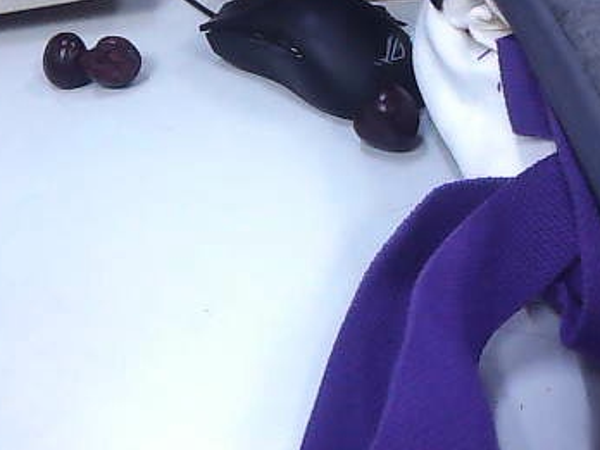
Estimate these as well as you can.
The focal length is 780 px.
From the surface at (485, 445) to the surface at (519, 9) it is fifteen centimetres.
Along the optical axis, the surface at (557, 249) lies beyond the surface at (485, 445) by five centimetres.
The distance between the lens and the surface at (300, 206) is thirty-two centimetres.
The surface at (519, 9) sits twenty-six centimetres from the camera.
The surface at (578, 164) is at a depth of twenty-three centimetres.
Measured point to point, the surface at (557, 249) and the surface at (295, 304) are ten centimetres apart.
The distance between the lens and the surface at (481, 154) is twenty-nine centimetres.
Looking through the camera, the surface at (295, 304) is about twenty-eight centimetres away.
